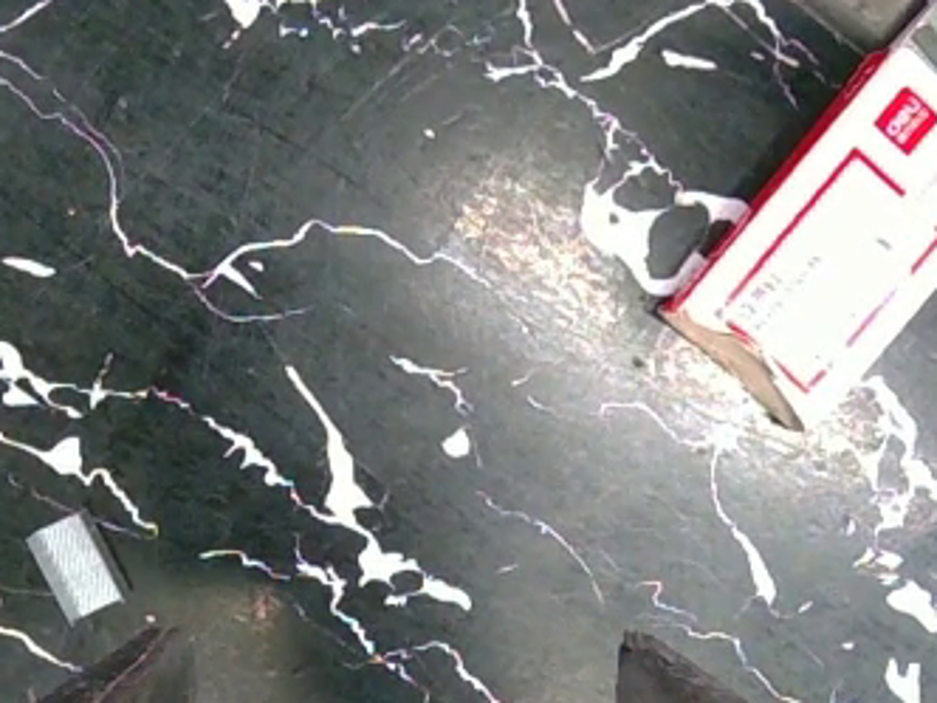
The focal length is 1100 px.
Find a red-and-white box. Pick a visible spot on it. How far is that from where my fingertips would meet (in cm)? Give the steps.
Where the fingertips would meet: pixel (399, 659), depth ≈ 14.9 cm
Red-and-white box: pixel (901, 179), depth ≈ 21.9 cm
Ahead = object depth − fingertip depth = 21.9 − 14.9 = 7.0 cm
Right of the fingertips ≈ 10.0 cm
Down from the fingertips ≈ -8.7 cm
Total distance = √(ahead² + right² + down²) = √(7.0² + 10.0² + (-8.7)²) = 15.0 cm
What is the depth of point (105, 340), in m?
0.228
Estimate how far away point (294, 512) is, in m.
0.237
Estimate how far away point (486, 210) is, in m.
0.227
